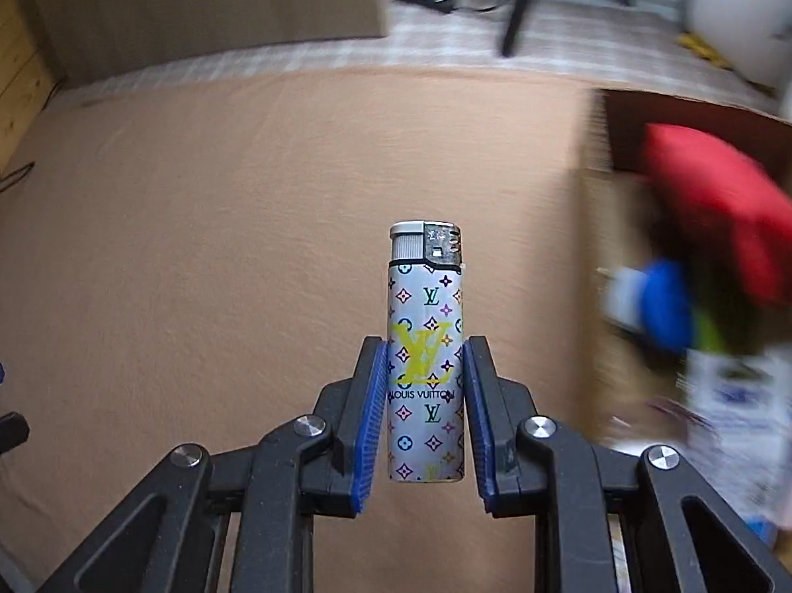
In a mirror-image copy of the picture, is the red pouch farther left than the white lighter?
yes
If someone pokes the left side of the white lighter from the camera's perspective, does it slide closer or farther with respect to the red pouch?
closer
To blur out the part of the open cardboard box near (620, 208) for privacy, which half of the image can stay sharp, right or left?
left
